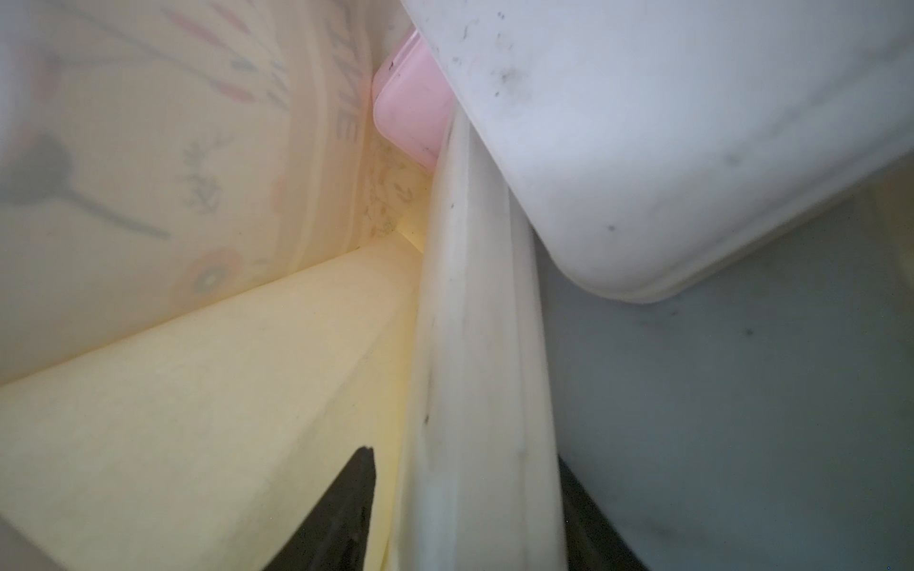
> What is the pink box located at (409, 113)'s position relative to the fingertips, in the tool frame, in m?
0.024 meters left, 0.087 meters up and 0.114 meters forward in the hand's frame.
